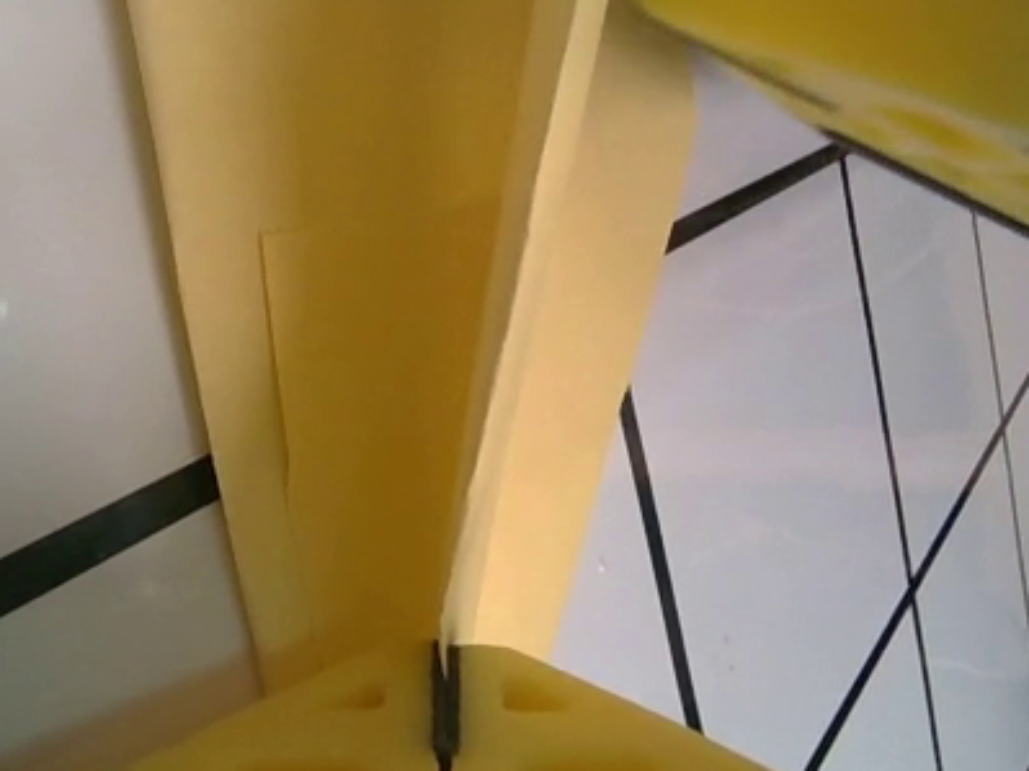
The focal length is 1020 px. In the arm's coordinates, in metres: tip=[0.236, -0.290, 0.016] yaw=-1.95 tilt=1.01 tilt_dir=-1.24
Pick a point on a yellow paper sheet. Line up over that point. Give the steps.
Yellow paper sheet: pixel (359, 88)
Where the gripper would land: (369, 681)
Gap right in the picture ≈ -0.010 m
Gap up in the picture ≈ 0.056 m
Picture right, in the arm's axes = (cos(yaw), sin(yaw)) = (cos(-1.95), sin(-1.95)) = (-0.370, -0.929)
Picture up, in the arm's axes = (-sin(yaw), cos(yaw)) = (0.929, -0.370)
Move = gap right · picture right + gap up · picture up = -0.010 · (-0.370, -0.929) + 0.056 · (0.929, -0.370) = (0.056, -0.011) m
Goal = tip + move = (0.236, -0.290) + (0.056, -0.011) = (0.292, -0.301) m
Length of the move = √(0.056² + (-0.011)²) = 0.057 m
Lined up before the move (within 0.02 m)? 0.057 ≥ 0.02, so no
